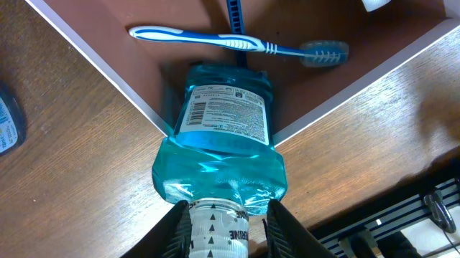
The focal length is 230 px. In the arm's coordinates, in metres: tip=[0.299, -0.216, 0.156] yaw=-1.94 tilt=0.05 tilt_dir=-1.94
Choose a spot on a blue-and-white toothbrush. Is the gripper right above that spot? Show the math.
Blue-and-white toothbrush: pixel (236, 43)
Where the gripper would land: (225, 159)
Error right in the picture ≈ 0.012 m
Error up in the picture ≈ 0.051 m
Picture right, in the arm's axes = (cos(yaw), sin(yaw)) = (cos(-1.94), sin(-1.94)) = (-0.361, -0.933)
Picture up, in the arm's axes = (-sin(yaw), cos(yaw)) = (0.933, -0.361)
Move = error right × picture right + error up × picture up = 0.012 × (-0.361, -0.933) + 0.051 × (0.933, -0.361) = (0.043, -0.030) m
Target = tip + move = (0.299, -0.216) + (0.043, -0.030) = (0.342, -0.246) m
Length of the move = √(0.043² + (-0.030)²) = 0.052 m
Lined up (within 0.02 m)? 0.052 ≥ 0.02, so no
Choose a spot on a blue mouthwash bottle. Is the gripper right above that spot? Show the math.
Blue mouthwash bottle: pixel (219, 136)
Where the gripper would land: (225, 159)
Error right in the picture ≈ -0.003 m
Error up in the picture ≈ 0.008 m
Picture right, in the arm's axes = (cos(yaw), sin(yaw)) = (cos(-1.94), sin(-1.94)) = (-0.361, -0.933)
Picture up, in the arm's axes = (-sin(yaw), cos(yaw)) = (0.933, -0.361)
Move = error right × picture right + error up × picture up = -0.003 × (-0.361, -0.933) + 0.008 × (0.933, -0.361) = (0.009, 0.000) m
Target = tip + move = (0.299, -0.216) + (0.009, 0.000) = (0.308, -0.216) m
Length of the move = √(0.009² + 0.000²) = 0.009 m
Lined up (within 0.02 m)? 0.009 < 0.02, so yes
